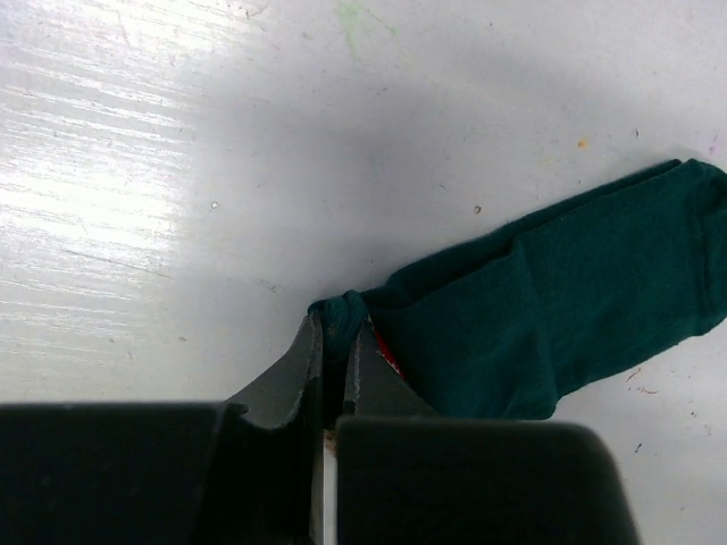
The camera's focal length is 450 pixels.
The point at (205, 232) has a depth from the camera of 14.0 centimetres.
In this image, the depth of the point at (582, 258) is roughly 17.1 centimetres.
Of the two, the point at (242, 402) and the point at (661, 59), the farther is the point at (661, 59).
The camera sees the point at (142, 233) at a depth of 13.5 centimetres.
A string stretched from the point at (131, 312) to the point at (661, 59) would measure 19.7 centimetres.
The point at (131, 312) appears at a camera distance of 14.4 centimetres.
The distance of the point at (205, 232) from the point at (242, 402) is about 7.6 centimetres.
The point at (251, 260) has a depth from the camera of 14.6 centimetres.
